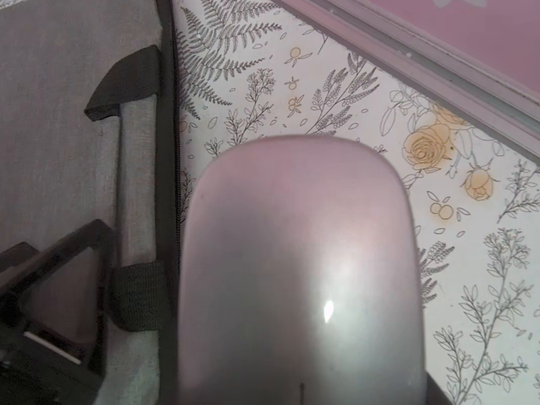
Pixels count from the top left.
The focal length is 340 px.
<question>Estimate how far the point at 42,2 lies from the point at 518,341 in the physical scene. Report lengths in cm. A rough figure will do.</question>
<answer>44 centimeters</answer>
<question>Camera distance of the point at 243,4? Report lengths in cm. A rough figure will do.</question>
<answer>29 centimeters</answer>
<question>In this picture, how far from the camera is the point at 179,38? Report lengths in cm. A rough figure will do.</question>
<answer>30 centimeters</answer>
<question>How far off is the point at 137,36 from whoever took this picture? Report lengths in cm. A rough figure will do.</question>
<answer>27 centimeters</answer>
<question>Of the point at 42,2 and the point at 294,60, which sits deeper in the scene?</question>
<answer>the point at 42,2</answer>
